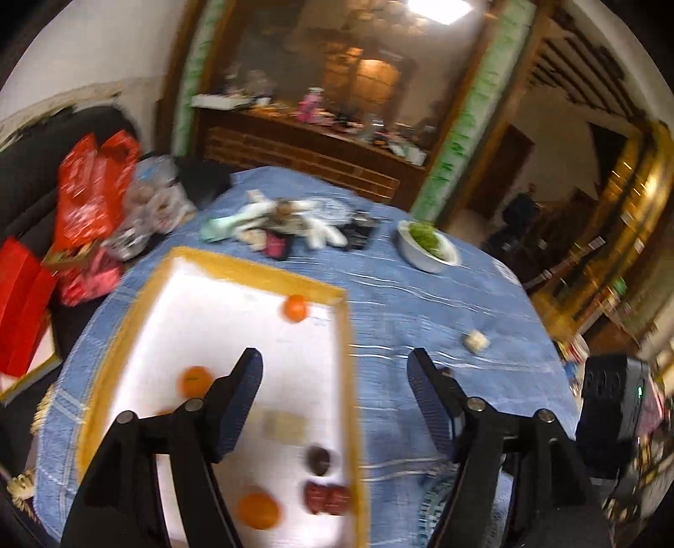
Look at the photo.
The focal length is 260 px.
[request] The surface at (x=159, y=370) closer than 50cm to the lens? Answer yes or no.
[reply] Yes
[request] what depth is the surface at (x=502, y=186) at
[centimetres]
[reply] Approx. 400.6cm
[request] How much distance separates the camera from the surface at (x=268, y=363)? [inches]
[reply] Approx. 10.3in
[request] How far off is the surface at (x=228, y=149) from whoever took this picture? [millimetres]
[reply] Approx. 1076mm
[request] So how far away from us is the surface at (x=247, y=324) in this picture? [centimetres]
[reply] Approx. 28.7cm
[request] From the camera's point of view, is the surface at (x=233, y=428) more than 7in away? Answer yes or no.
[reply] No
